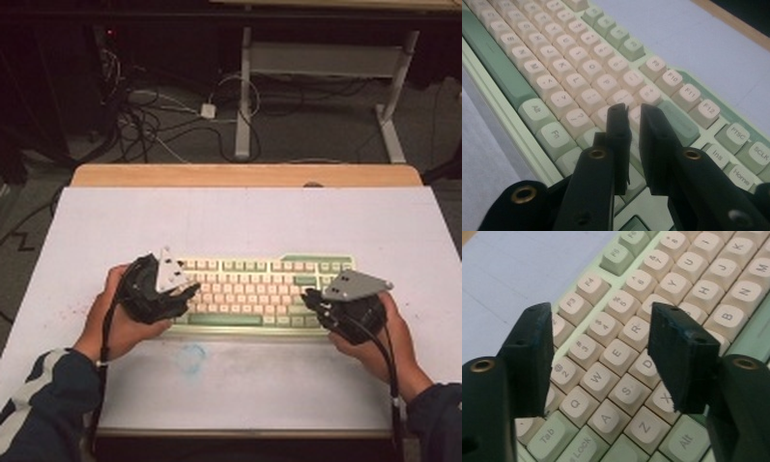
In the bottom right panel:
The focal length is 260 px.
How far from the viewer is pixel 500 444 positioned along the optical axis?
5.1 centimetres

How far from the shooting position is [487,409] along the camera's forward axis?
58mm

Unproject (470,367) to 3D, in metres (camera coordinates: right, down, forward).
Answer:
(-0.043, 0.006, 0.072)

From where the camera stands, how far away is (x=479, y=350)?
231 mm

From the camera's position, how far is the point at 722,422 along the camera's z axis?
84 mm

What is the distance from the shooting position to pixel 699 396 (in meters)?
0.090

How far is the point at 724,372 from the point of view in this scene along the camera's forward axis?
3.19 inches

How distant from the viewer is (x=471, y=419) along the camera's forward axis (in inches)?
2.18

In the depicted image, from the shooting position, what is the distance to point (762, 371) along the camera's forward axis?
80 millimetres

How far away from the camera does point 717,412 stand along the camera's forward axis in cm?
8.6

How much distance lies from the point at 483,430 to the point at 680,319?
77 mm

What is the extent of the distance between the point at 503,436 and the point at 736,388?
0.199ft

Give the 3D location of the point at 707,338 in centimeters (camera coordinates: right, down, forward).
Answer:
(2.9, -0.3, 8.7)

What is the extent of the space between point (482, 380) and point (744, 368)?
7.6cm

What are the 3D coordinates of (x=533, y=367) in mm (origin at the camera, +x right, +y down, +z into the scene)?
(-27, 7, 80)
